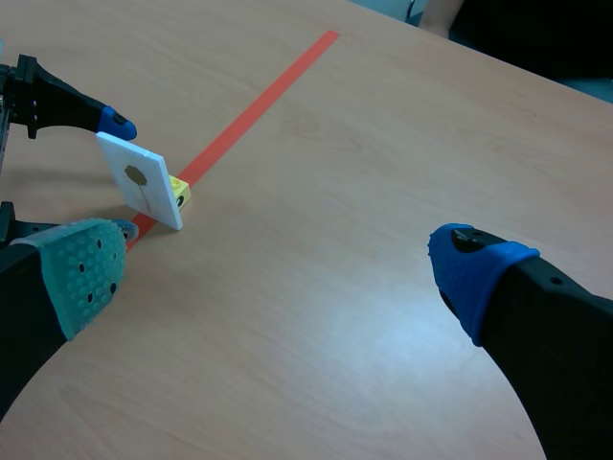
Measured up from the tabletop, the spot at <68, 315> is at eight inches.
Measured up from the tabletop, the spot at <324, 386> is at zero inches.
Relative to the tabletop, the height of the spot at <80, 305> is eight inches.
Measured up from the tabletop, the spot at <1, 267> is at nine inches.
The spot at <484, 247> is nine inches above the tabletop.
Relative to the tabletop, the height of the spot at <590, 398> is nine inches.
